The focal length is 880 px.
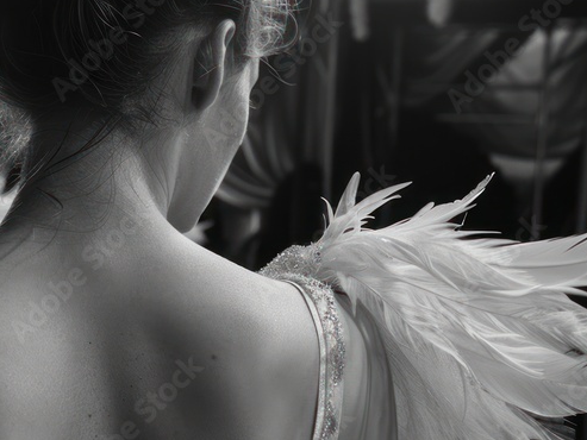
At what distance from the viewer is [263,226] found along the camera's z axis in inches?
96.3

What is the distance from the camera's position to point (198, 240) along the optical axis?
2.41 m

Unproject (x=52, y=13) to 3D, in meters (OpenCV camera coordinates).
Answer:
(-0.18, -0.15, 0.64)

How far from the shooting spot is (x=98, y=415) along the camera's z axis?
0.61m

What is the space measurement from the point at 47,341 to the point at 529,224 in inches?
71.2

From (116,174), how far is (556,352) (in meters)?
0.45

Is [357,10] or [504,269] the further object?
[357,10]

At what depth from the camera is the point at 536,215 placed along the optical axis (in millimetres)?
2249

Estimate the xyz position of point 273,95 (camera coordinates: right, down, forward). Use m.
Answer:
(-0.06, -0.34, 2.42)

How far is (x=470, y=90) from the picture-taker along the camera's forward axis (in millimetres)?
2287

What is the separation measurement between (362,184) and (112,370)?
1.79 m

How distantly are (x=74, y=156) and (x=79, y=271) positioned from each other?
0.30ft

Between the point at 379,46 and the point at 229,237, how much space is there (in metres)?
0.65

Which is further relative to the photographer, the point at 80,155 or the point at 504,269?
the point at 504,269

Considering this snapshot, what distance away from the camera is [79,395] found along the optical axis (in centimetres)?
61

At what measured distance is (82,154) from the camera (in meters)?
0.66

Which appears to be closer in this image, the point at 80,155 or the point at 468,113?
the point at 80,155

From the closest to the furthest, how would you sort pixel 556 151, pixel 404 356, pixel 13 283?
pixel 13 283
pixel 404 356
pixel 556 151

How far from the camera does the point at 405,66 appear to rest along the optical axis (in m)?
2.33

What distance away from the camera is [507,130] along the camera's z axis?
2288 mm

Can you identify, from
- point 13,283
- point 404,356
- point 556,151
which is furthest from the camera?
point 556,151

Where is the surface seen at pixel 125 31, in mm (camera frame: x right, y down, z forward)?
(-123, -138, 642)

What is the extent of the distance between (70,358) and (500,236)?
5.77 feet
